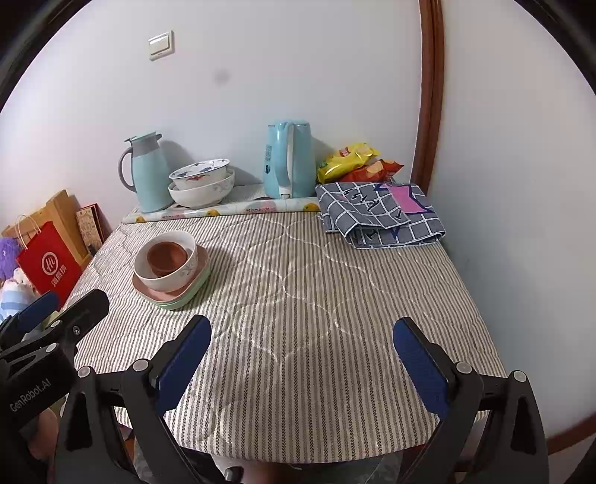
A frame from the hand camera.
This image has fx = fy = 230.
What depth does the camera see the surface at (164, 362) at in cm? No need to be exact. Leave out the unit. 7
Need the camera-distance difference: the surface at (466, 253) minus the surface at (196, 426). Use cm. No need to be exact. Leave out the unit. 30
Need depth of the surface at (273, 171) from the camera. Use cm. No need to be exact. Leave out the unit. 54
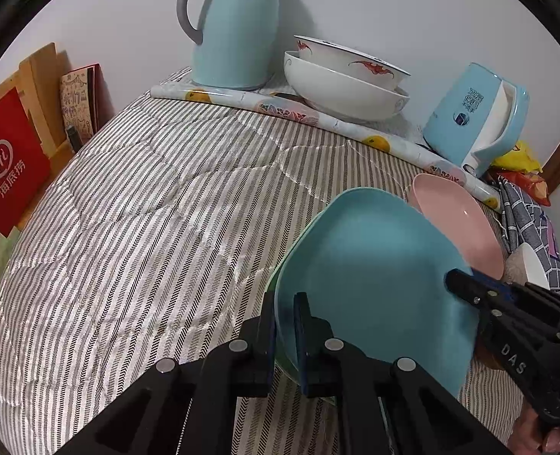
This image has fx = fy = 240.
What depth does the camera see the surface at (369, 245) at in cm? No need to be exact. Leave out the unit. 15
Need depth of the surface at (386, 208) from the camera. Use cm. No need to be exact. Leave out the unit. 16
